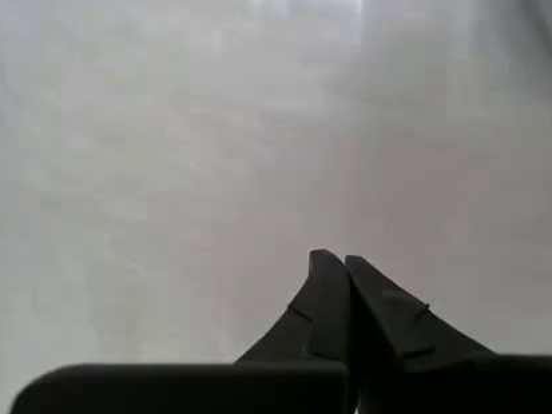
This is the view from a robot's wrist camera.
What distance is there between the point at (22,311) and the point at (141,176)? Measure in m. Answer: approximately 0.085 m
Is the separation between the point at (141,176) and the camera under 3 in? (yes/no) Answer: no
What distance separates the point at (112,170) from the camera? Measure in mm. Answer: approximately 159 mm
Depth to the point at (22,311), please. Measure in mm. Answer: approximately 187 mm
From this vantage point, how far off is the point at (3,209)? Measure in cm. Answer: approximately 17.5 cm
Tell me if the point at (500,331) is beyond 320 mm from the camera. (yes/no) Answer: no
